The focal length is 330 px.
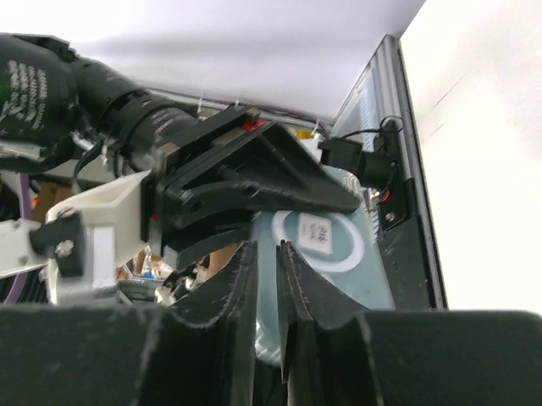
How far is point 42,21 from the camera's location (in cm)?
70.1

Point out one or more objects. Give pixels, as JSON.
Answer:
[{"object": "white ring", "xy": [326, 233]}]

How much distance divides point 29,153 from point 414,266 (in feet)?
1.515

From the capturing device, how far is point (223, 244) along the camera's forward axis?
208 millimetres

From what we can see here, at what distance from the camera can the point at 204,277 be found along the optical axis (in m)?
1.153

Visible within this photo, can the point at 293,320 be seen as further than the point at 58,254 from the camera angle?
No

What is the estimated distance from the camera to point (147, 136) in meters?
0.193

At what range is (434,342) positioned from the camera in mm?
32

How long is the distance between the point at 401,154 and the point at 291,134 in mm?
385

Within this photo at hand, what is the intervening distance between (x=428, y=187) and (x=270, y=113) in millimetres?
535

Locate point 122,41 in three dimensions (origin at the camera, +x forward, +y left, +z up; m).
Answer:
(0.731, 0.336, 0.367)

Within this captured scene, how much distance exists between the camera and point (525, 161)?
0.327 meters

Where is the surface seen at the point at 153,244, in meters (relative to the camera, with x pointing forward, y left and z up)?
(0.189, 0.068, -0.022)

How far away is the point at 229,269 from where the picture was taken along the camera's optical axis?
0.103 metres

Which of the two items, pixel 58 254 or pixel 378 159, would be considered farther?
pixel 378 159

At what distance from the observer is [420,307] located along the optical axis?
17.50 inches

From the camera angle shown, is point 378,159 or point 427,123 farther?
point 378,159

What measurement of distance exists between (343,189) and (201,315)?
16.5cm
